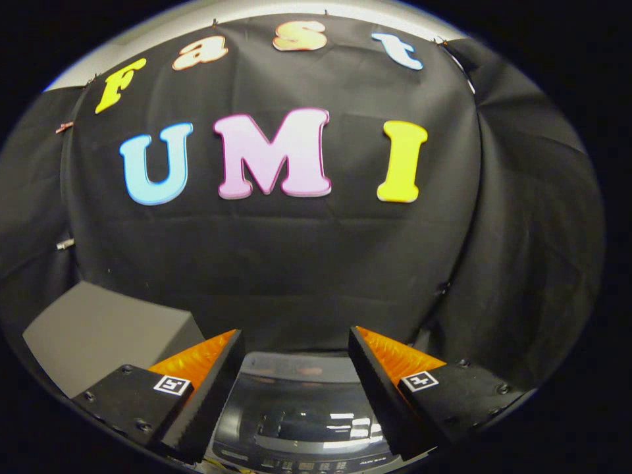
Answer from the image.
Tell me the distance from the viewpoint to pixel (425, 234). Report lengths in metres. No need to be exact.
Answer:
Approx. 0.73 metres
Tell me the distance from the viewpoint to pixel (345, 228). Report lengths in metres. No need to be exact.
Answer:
Approx. 0.69 metres
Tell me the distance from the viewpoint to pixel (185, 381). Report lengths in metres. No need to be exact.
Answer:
Approx. 0.06 metres
